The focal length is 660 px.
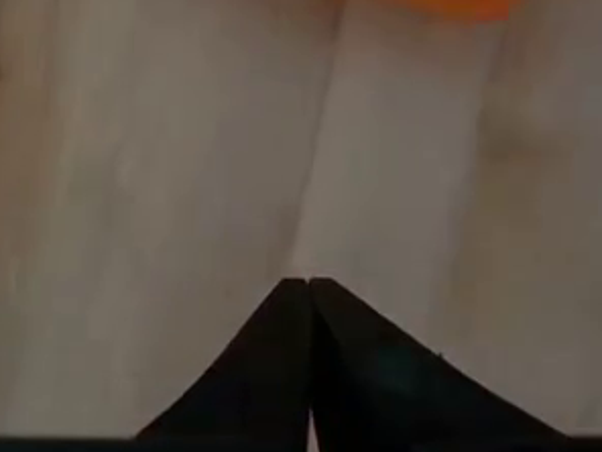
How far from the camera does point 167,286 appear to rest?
0.230m

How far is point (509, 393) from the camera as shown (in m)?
0.204

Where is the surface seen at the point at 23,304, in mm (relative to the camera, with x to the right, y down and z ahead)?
(-107, 30, 247)

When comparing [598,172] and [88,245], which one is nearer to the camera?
[598,172]

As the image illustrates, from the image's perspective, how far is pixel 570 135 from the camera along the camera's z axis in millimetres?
194

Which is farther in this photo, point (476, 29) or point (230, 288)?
point (230, 288)

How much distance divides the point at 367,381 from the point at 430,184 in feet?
0.461

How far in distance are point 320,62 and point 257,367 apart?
154 millimetres

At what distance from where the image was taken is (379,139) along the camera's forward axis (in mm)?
208

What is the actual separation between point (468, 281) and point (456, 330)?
0.61 inches

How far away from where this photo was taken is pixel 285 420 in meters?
0.062

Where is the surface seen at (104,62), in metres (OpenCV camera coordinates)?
(-0.071, -0.059, 0.230)

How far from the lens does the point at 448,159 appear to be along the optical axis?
0.203m

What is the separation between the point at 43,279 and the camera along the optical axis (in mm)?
244

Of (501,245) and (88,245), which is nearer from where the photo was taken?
(501,245)

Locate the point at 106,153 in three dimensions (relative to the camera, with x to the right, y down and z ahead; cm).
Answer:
(-7.0, -2.6, 23.3)

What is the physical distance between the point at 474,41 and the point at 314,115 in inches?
2.10

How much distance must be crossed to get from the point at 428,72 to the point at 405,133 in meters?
0.020

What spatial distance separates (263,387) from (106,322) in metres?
0.184

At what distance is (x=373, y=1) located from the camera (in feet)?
0.672

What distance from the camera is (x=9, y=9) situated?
239 millimetres
